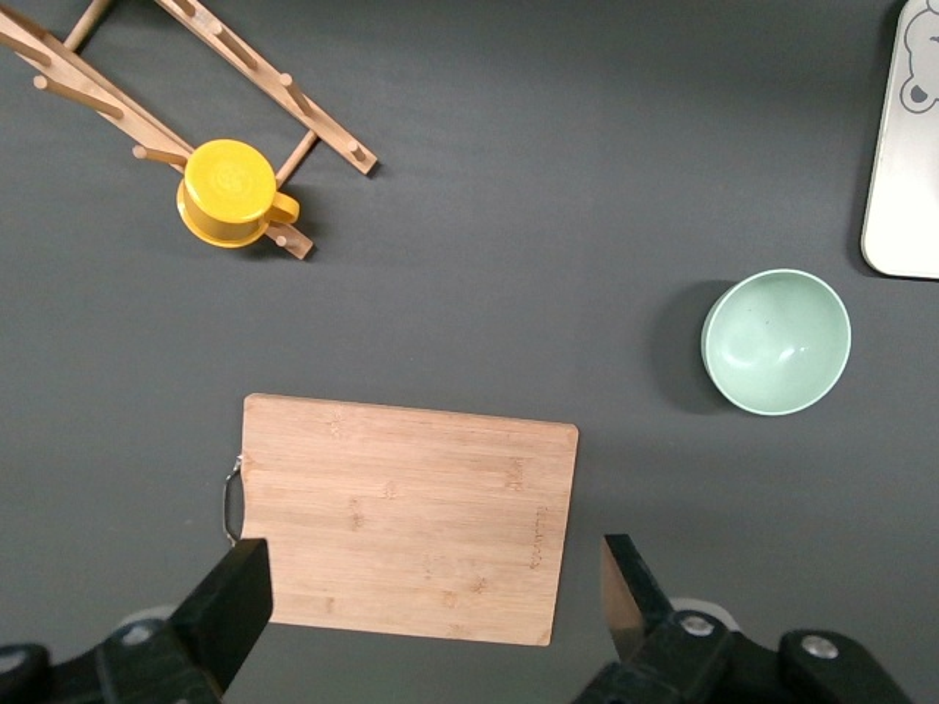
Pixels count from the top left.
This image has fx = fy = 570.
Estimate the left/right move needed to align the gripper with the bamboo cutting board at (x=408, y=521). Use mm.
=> 57 to the left
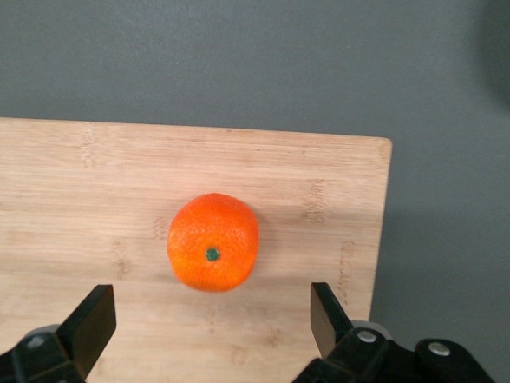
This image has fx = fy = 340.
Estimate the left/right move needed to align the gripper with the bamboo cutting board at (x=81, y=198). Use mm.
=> 115 to the left
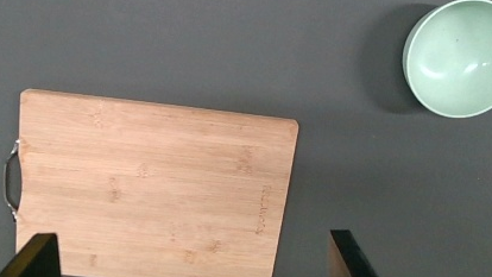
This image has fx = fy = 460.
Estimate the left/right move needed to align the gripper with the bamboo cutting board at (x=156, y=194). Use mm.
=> 75 to the left
